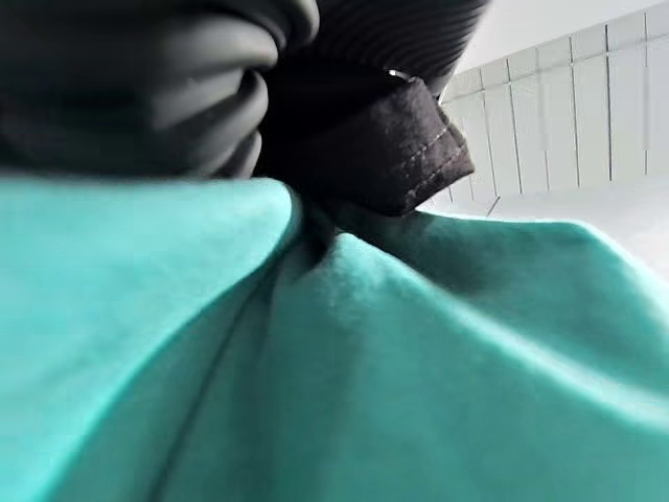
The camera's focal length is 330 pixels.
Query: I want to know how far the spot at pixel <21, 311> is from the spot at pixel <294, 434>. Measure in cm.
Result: 4.0 centimeters
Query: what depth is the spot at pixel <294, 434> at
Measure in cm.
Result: 5.1 centimeters
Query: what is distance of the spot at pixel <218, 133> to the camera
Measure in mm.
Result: 62 millimeters
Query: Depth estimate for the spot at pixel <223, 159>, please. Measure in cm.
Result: 6.6 centimeters
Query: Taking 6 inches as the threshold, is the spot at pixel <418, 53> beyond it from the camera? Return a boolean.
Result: false
